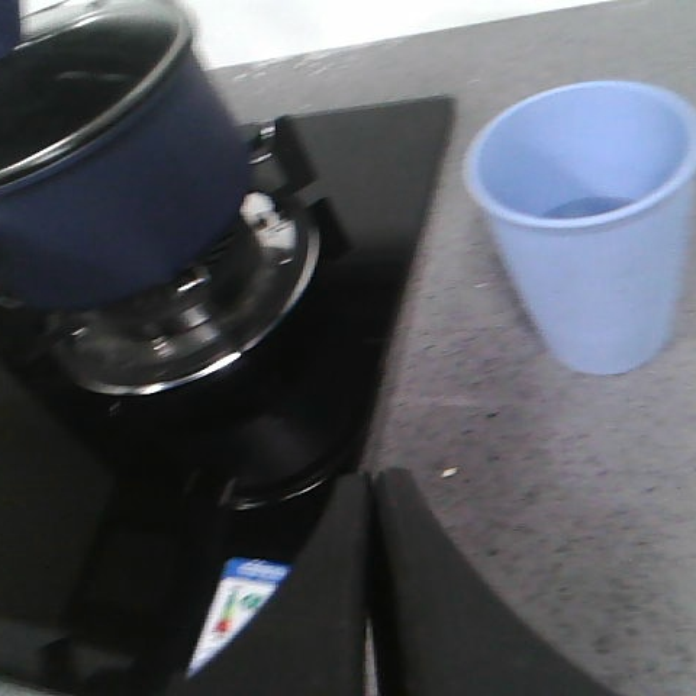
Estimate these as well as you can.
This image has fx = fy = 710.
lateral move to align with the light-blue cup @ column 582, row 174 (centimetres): right by 8.9
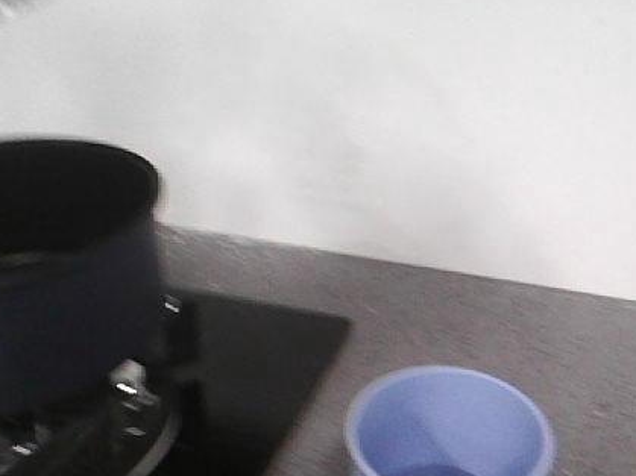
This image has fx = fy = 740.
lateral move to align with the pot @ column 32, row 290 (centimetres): left by 14.2
